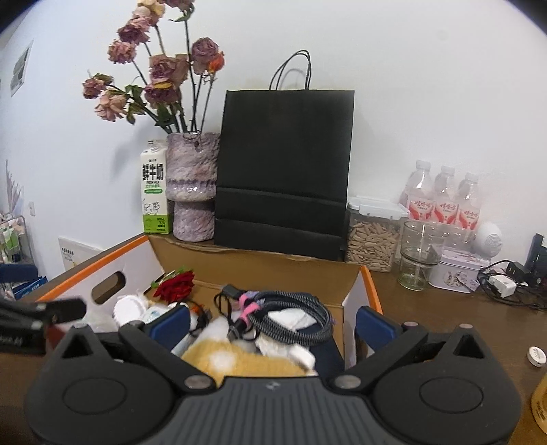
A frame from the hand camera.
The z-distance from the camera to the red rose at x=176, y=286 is 31.3 cm.
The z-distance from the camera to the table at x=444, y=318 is 32.0 cm.
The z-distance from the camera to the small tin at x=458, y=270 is 38.9 cm.
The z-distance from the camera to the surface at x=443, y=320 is 31.6 cm.
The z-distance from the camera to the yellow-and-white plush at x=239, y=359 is 17.4 cm.
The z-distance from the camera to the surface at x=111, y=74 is 57.6 cm.
